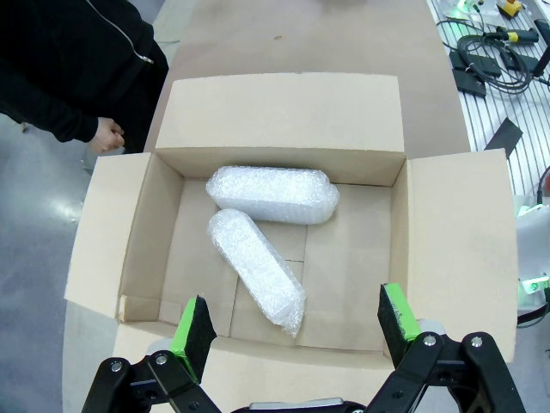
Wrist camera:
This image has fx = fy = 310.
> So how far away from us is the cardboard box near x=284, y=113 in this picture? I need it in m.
About 0.397 metres.
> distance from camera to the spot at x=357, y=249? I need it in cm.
I'd estimate 43.2 centimetres.
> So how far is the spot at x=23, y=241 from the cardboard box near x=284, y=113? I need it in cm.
roughly 224.1 centimetres
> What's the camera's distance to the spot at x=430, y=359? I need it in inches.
That's 3.1 inches.
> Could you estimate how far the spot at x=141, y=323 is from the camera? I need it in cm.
38.6 centimetres or so.
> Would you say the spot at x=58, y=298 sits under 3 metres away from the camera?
Yep
